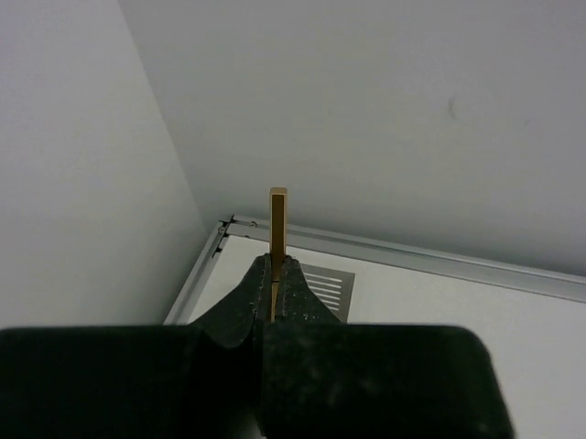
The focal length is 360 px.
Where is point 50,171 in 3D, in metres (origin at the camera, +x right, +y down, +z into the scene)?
(-0.246, -0.049, 0.356)

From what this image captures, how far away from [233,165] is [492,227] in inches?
14.90

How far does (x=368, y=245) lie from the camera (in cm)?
54.2

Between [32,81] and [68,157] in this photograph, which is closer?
[32,81]

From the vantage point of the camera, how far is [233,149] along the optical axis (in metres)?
0.522

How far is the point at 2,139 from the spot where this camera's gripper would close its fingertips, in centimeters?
30.6

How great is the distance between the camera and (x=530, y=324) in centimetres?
43.0

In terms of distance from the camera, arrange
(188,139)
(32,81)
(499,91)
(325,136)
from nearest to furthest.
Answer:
(32,81), (499,91), (325,136), (188,139)

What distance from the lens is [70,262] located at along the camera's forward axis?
0.397m

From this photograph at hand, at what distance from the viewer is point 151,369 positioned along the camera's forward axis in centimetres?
3.5

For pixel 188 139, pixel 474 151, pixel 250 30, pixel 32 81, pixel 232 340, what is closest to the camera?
pixel 232 340

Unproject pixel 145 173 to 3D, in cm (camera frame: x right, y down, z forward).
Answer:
(-21.0, -6.5, 49.6)

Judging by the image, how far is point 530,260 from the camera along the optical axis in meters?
0.506

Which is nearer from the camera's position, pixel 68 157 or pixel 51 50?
pixel 51 50

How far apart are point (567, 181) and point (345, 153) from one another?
0.259 m

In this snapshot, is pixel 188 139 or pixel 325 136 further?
pixel 188 139

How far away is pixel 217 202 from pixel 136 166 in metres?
0.167

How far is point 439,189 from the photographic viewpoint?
46.9cm

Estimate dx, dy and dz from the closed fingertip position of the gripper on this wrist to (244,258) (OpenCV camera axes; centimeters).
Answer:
(-6.8, 3.7, 37.5)

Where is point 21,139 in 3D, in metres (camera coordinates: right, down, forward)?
(-0.250, -0.073, 0.322)

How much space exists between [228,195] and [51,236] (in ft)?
0.902

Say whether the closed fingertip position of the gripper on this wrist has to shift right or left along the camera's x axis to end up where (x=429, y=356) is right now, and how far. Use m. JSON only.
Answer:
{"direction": "right", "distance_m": 0.019}

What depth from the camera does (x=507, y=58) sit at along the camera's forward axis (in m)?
0.339

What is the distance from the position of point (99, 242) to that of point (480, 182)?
47.5cm

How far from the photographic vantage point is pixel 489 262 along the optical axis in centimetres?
49.8

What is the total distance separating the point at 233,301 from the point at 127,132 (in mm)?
428

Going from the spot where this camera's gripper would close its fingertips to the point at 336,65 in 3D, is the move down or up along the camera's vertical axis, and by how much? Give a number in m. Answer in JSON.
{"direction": "up", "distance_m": 0.188}
